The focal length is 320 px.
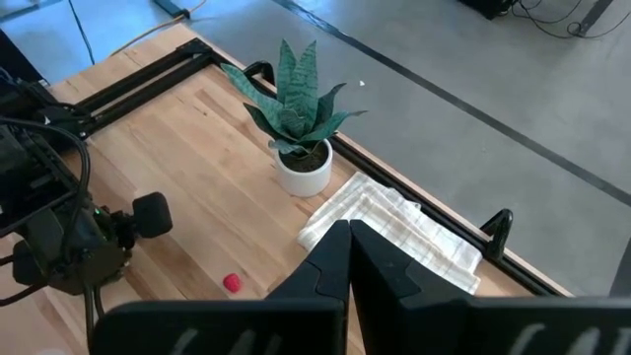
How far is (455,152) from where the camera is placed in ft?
5.708

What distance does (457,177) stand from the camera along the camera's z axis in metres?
1.653

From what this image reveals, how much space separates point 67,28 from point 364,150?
8.727 ft

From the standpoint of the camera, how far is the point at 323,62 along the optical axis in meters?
2.120

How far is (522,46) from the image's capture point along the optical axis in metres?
2.259

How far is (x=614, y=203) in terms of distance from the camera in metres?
1.602

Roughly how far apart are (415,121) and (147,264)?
1643 millimetres

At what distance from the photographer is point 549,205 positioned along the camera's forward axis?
1581mm

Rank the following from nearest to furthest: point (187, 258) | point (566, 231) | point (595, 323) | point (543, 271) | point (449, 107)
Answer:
point (595, 323), point (187, 258), point (543, 271), point (566, 231), point (449, 107)

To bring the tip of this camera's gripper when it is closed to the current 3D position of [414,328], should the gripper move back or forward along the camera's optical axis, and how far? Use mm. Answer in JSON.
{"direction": "back", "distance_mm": 58}

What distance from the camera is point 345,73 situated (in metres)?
2.063

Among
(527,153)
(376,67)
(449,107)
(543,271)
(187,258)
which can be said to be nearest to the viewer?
(187,258)

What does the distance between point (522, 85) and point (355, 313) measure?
2149 mm

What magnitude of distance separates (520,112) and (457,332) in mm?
2252

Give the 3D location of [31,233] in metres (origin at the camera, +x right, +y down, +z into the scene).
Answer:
(-0.272, 0.050, 0.297)

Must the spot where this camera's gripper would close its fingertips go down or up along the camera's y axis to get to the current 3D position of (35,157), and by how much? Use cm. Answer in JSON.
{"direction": "up", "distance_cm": 3.9}

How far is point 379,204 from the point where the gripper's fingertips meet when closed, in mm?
449

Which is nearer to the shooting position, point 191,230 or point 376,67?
point 191,230

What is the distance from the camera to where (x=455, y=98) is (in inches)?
77.40

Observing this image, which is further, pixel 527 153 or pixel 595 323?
pixel 527 153

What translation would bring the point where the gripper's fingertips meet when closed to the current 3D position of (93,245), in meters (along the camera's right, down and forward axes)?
(-0.235, 0.046, 0.201)

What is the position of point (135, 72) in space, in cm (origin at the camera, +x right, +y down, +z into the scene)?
(-42.1, -24.0, 71.6)

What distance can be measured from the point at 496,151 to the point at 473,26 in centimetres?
118.9

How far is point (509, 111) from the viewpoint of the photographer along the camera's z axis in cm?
191.8

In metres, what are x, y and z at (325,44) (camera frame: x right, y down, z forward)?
(0.023, -0.930, 2.218)

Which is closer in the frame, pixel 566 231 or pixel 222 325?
pixel 222 325

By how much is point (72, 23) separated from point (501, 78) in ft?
9.804
